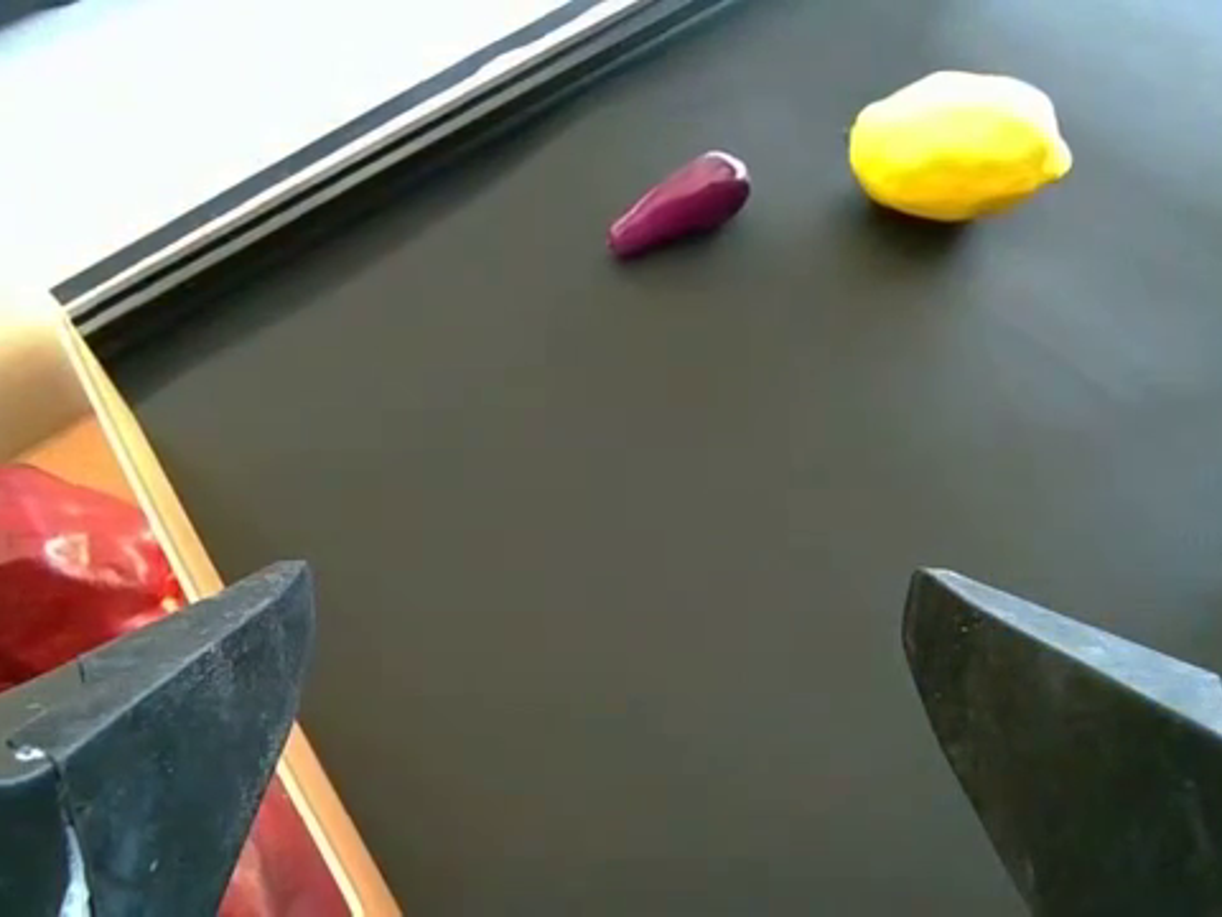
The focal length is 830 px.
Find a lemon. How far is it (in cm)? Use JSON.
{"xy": [958, 149], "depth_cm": 28.1}
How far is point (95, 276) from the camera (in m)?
0.355
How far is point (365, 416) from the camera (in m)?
0.313
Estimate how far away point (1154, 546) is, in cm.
24.5
